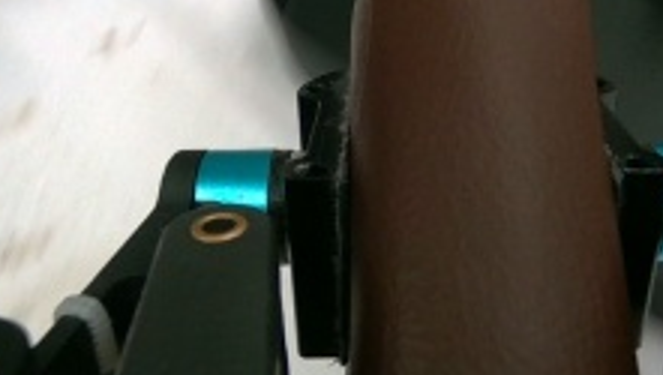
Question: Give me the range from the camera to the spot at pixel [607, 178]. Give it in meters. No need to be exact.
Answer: The depth is 0.08m.

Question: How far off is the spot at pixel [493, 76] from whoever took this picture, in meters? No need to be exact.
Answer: Close to 0.08m.

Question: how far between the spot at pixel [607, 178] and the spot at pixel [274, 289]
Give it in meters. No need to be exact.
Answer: 0.04m or so.

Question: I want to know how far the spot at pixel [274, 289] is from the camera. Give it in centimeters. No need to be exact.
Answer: The spot at pixel [274, 289] sits about 7cm away.

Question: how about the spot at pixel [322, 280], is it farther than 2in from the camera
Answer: Yep.

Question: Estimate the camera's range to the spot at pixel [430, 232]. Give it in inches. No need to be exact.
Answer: I'd estimate 3in.

